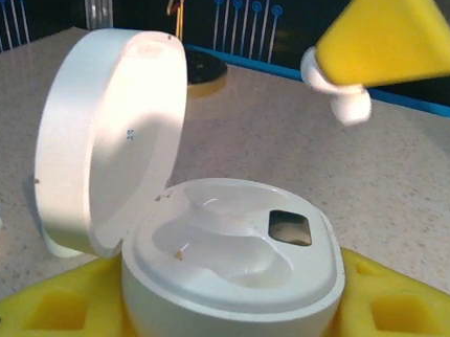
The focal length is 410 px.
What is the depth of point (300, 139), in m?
0.505
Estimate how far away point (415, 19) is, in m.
0.100
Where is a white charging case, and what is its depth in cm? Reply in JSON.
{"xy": [232, 266], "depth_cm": 6.5}
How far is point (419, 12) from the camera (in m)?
0.099
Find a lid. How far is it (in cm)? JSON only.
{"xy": [114, 111], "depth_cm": 8.1}
